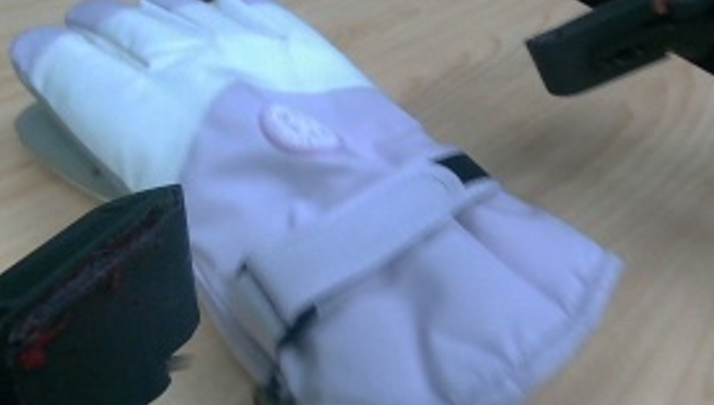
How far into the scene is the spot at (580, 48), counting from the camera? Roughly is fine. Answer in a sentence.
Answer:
The camera is 7 inches from the spot at (580, 48).
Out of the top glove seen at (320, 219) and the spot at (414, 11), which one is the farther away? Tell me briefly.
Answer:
Farther: the spot at (414, 11)
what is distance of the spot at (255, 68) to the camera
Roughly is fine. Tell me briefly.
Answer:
Depth: 9 inches.
